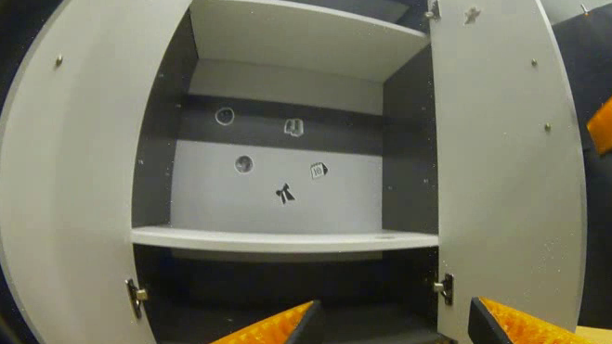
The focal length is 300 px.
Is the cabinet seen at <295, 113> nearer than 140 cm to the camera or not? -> yes
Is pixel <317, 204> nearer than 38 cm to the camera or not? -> no
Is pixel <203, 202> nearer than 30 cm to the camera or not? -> no
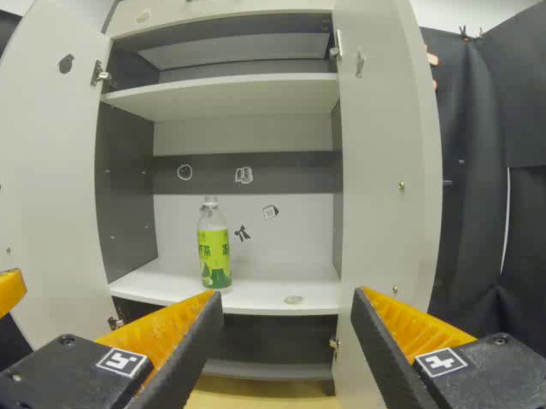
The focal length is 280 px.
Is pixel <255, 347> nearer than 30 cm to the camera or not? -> no
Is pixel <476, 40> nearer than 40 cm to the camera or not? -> no
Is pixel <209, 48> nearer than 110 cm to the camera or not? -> yes
